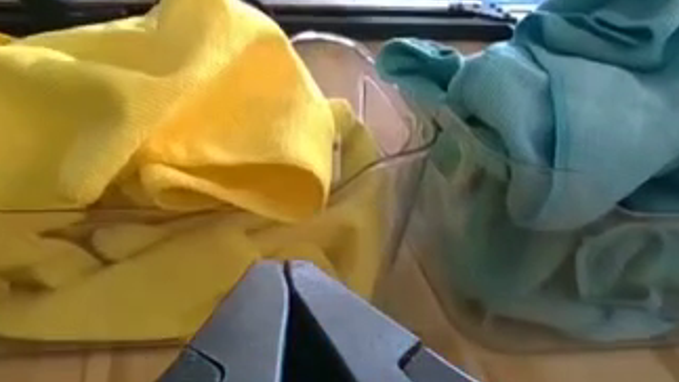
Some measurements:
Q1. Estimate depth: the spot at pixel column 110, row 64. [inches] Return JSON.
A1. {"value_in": 11.6}

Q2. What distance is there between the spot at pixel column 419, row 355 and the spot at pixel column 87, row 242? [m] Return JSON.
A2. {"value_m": 0.234}

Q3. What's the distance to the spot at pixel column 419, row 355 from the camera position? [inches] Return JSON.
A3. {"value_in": 3.0}

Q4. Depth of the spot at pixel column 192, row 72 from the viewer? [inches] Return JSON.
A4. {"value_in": 10.9}

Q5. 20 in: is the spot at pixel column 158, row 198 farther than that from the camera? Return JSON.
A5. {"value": false}

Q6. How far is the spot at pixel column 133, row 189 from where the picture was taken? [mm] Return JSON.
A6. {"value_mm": 272}

